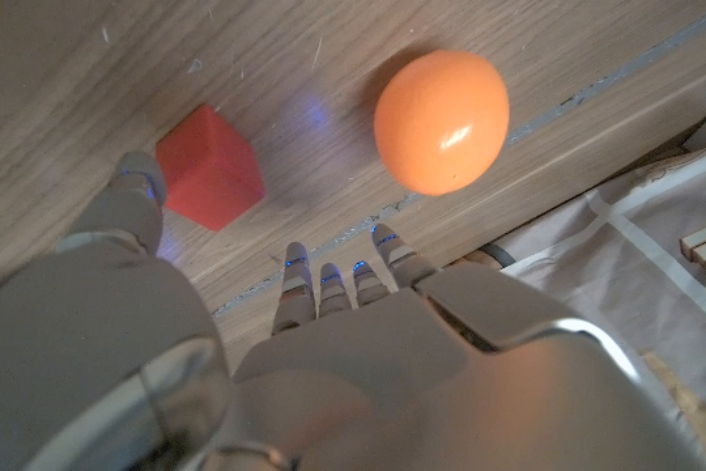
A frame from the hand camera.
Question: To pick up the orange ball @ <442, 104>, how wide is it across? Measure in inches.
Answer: 2.7 inches

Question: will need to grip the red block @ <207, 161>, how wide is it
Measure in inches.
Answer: 2.1 inches

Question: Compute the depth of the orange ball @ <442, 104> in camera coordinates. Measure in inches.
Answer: 5.6 inches

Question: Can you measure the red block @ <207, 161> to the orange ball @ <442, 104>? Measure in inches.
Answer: 4.6 inches

